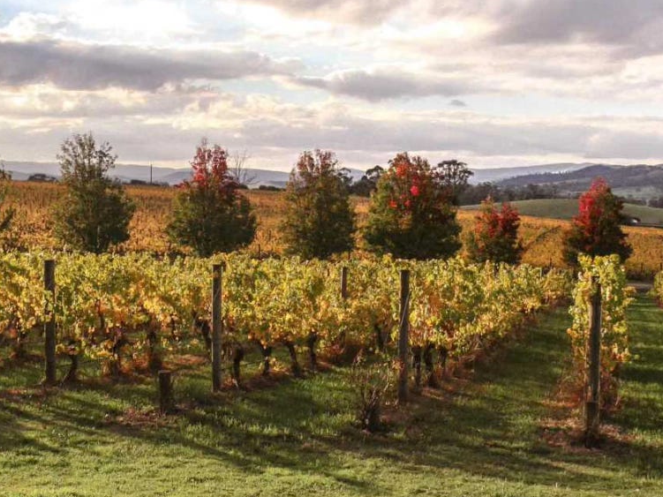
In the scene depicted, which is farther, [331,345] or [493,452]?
[331,345]

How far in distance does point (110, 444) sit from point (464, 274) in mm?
7812

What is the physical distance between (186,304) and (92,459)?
5751 millimetres

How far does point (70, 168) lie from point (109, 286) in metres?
22.9

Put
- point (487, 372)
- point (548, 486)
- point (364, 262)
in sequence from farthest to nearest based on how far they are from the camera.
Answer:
1. point (364, 262)
2. point (487, 372)
3. point (548, 486)

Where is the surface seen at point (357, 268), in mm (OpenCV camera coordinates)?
(609, 464, 18395)

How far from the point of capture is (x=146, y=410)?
11.2 m

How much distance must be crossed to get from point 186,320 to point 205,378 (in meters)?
2.46

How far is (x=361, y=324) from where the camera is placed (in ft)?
47.2

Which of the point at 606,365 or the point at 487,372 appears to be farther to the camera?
the point at 487,372

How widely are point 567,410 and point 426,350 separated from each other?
285cm

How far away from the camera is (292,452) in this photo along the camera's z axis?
31.1ft

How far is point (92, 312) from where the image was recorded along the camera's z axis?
13.4m

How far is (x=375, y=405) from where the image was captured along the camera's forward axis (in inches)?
405

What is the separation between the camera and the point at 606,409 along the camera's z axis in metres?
11.7

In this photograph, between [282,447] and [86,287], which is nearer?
[282,447]

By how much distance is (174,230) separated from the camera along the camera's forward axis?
36020 mm

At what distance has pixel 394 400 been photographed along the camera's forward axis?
39.6 ft

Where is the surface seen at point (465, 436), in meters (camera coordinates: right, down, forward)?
(1.73, 2.42, 10.34)

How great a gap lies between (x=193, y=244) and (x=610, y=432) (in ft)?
89.2

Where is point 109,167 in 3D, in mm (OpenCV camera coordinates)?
(-9791, -3598, 35917)

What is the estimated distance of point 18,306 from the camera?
13500 mm

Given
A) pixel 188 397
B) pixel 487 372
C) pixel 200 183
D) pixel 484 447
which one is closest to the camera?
pixel 484 447
